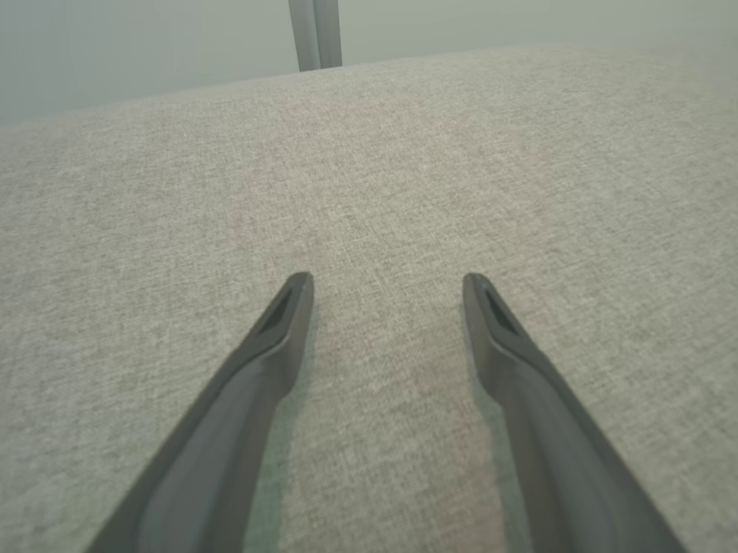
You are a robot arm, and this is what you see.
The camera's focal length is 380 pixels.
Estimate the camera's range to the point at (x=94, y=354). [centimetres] The depth is 10.2 centimetres.
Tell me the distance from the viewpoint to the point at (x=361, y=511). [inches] Depth: 3.1 inches.
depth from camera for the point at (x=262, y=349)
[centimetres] Roughly 7.8 centimetres.
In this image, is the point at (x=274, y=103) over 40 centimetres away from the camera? Nope.
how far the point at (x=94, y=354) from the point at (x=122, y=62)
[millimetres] Straight line: 523 millimetres.
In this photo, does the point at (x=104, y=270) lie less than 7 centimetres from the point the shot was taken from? Nope.
